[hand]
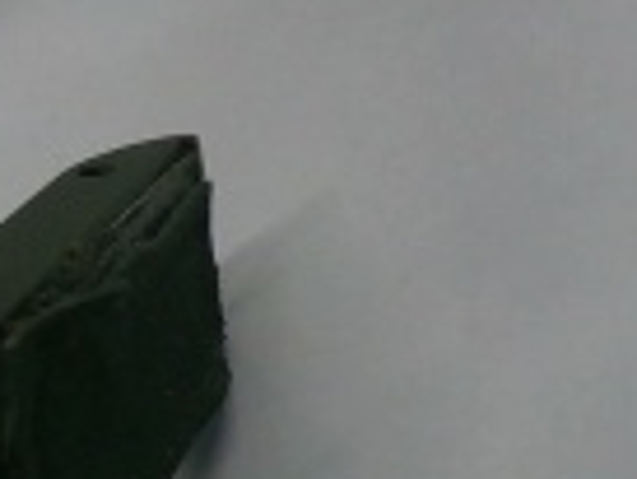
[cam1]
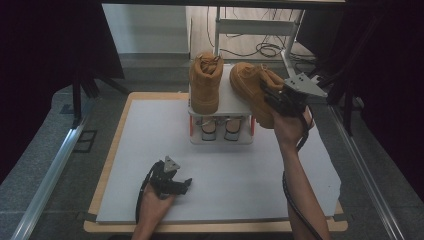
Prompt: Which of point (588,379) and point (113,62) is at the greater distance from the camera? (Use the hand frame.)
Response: Point (113,62) is further.

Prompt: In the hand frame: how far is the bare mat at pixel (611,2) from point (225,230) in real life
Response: 0.052m

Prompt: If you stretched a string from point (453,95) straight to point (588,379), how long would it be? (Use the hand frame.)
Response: 0.036m

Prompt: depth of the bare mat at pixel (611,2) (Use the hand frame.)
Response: About 0.115m from the camera.

